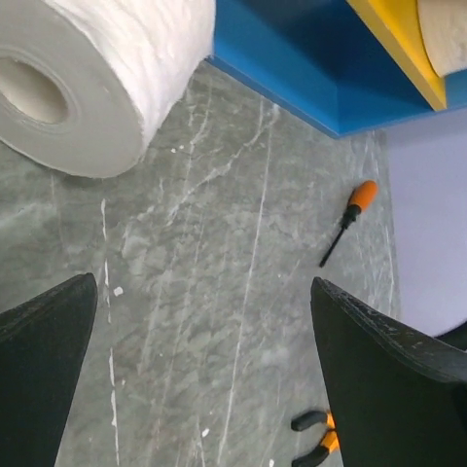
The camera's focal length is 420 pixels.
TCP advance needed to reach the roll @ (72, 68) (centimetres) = 8
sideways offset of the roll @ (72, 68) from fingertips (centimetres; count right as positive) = -5
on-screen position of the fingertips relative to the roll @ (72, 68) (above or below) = below
